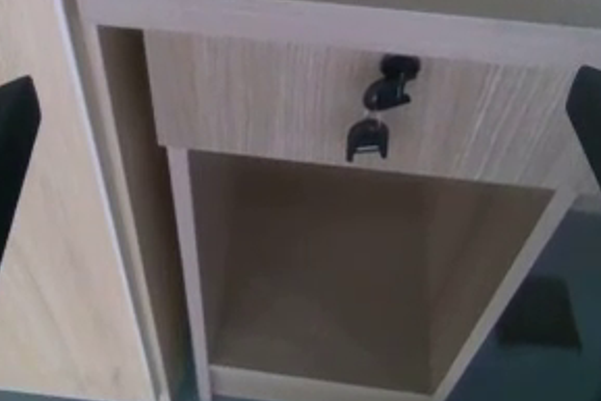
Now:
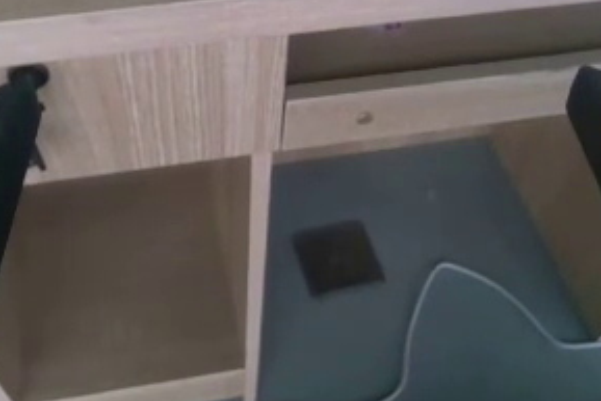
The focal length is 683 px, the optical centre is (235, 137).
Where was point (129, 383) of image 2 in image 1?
[314, 376]
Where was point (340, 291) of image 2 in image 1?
[530, 347]
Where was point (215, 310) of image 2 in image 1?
[409, 330]
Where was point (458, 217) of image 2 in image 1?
out of view
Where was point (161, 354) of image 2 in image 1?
[349, 357]
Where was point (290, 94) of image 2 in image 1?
out of view
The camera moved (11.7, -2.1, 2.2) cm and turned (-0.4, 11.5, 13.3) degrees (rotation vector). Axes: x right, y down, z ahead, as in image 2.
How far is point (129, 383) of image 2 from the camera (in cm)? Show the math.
Match in image 1: (314, 376)
Lens distortion: small
With the camera's turn undone = (314, 376) rotated by (0.4, -11.5, -13.3) degrees = (229, 360)
Disparity in x = 229 - 129 = 100 px
Pixels from centre = 229 - 235 = -6 px
Depth = (focal length * move right - pixels from centre * move ahead) / disparity = (683 * 11.7 - (-6) * 2.2) / 100 = (7991.1 - (-13.2)) / 100 = 8004.3 / 100 = 80.0 cm
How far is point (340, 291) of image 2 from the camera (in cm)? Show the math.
Match in image 1: (530, 347)
Lens distortion: small
With the camera's turn undone = (530, 347) rotated by (0.4, -11.5, -13.3) degrees = (415, 275)
Disparity in x = 415 - 340 = 75 px
Pixels from centre = 415 - 235 = 180 px
Depth = (focal length * move right - pixels from centre * move ahead) / disparity = (683 * 11.7 - 180 * 2.2) / 75 = (7991.1 - 396) / 75 = 7595.1 / 75 = 101.3 cm
